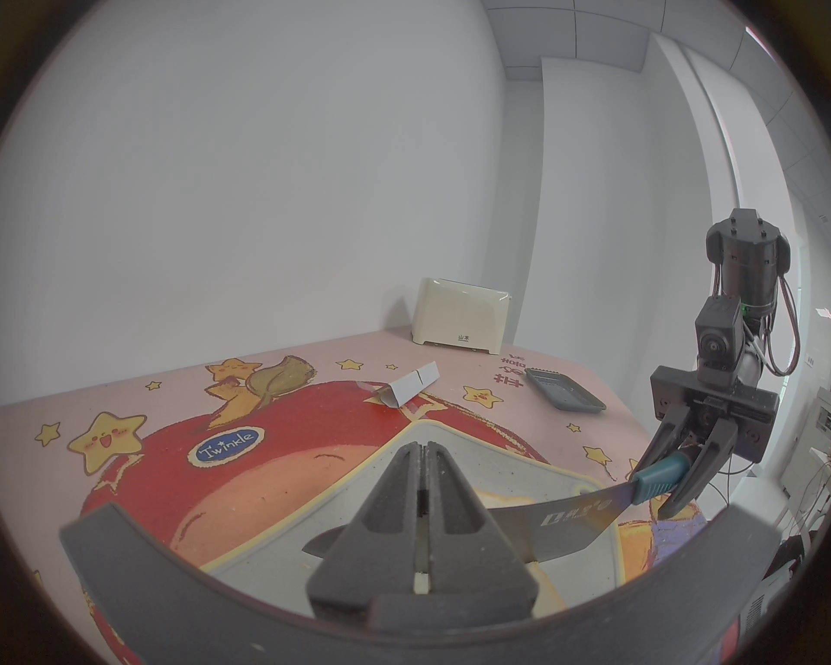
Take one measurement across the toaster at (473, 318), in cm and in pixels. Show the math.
True span ≈ 23.3 cm
Edge pixels: (415, 309), (505, 324)
Span in the image = sqrt((505 - 415)^2 + (324 - 309)^2) = 91 px
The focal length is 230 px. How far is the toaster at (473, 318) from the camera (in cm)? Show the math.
Depth = focal length * true span / span in the image = 230 * 23.3 / 91 = 58.9 cm
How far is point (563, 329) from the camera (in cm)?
119.1
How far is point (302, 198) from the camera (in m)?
0.31
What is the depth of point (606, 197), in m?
0.96
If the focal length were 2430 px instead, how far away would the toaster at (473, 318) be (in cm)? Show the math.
Depth = focal length * true span / span in the image = 2430 * 23.3 / 91 = 622.2 cm
